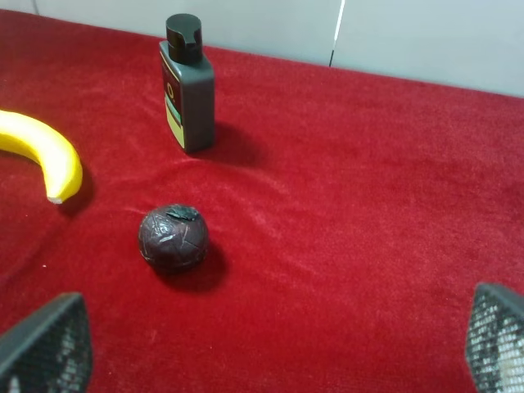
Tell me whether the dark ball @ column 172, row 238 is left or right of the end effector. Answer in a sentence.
To reach the dark ball @ column 172, row 238, the hand has to go left.
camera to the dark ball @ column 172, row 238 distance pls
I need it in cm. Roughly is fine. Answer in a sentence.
The estimated depth of the dark ball @ column 172, row 238 from the camera is 39 cm.
